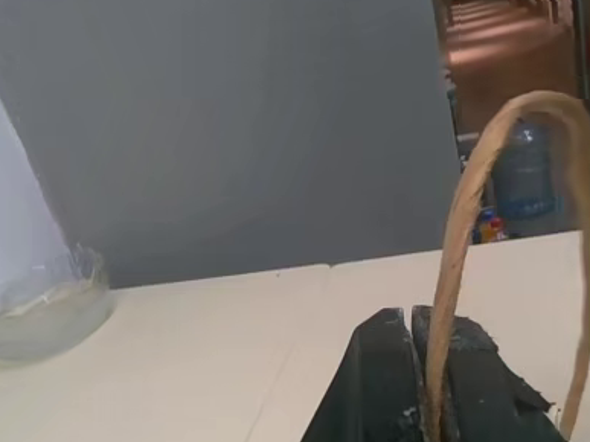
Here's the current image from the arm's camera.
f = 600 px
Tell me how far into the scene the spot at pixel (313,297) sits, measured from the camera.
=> Looks like 60.6 centimetres.
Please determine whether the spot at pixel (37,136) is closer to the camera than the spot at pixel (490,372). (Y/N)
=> N.
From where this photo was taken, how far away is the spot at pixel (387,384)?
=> Looks like 6.7 centimetres.
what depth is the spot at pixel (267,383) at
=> 48.4 centimetres.
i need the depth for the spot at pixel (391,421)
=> I'd say 6.2 centimetres.
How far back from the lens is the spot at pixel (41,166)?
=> Approximately 84.1 centimetres.
